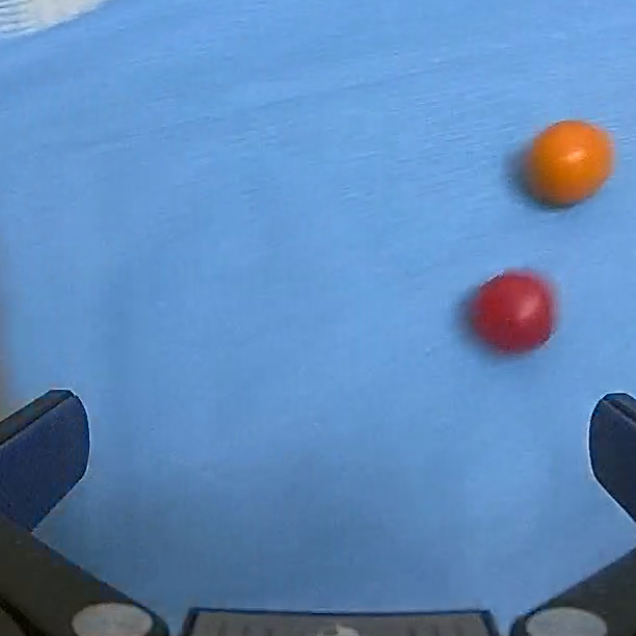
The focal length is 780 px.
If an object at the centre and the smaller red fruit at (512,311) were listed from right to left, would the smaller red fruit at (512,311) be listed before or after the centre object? before
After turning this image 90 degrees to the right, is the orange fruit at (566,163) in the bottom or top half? bottom
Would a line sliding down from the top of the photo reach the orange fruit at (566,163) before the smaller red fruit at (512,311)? yes
